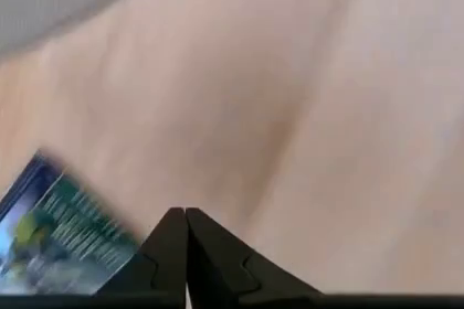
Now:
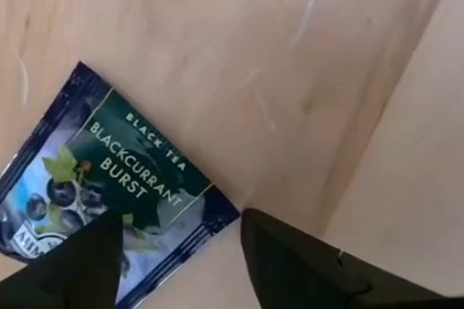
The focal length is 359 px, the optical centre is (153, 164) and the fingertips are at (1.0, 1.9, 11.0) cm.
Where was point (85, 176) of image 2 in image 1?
[43, 237]
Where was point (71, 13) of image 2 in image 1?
[32, 113]
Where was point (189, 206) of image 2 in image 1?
[124, 262]
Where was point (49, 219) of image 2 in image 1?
[12, 272]
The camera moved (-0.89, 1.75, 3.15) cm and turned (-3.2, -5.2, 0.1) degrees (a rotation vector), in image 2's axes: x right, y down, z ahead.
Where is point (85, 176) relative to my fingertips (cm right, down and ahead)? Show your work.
Match in image 1: (43, 237)
Lens distortion: small
With the camera's turn undone = (43, 237) rotated by (3.2, 5.2, -0.1) degrees = (79, 215)
Parallax in y = 215 - 176 = 39 px
Pixels from centre = 215 - 164 = 51 px
Depth = (focal length * move down - pixels from centre * move ahead) / parallax = (359 * 1.75 - 51 * 3.15) / 39 = (628.25 - 160.65) / 39 = 467.6 / 39 = 12.0 cm
Right of the camera = (x - centre x) * depth / focal length = (85 - 153) * 12.0 / 359 = -2.3 cm
Down from the camera = (y - centre y) * depth / focal length = (176 - 164) * 12.0 / 359 = 0.4 cm
Offset = (right, down, depth) - fingertips = (-2.3, 0.4, 12.0) - (1.0, 1.9, 11.0) = (-3.3, -1.5, 1.0) cm
If I closed now, would that point be between the fingertips? maybe
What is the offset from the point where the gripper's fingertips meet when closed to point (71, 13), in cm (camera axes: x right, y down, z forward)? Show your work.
Match in image 1: (32, 113)
Lens distortion: small
With the camera's turn undone = (32, 113) rotated by (3.2, 5.2, -0.1) degrees = (66, 94)
Parallax in y = 94 - 13 = 81 px
Pixels from centre = 94 - 164 = -70 px
Depth = (focal length * move down - pixels from centre * move ahead) / parallax = (359 * 1.75 - (-70) * 3.15) / 81 = (628.25 - (-220.5)) / 81 = 848.75 / 81 = 10.5 cm
Right of the camera = (x - centre x) * depth / focal length = (71 - 153) * 10.5 / 359 = -2.4 cm
Down from the camera = (y - centre y) * depth / focal length = (13 - 164) * 10.5 / 359 = -4.4 cm
Offset = (right, down, depth) - fingertips = (-2.4, -4.4, 10.5) - (1.0, 1.9, 11.0) = (-3.4, -6.3, -0.5) cm
If I closed now, would that point be between the fingertips? no
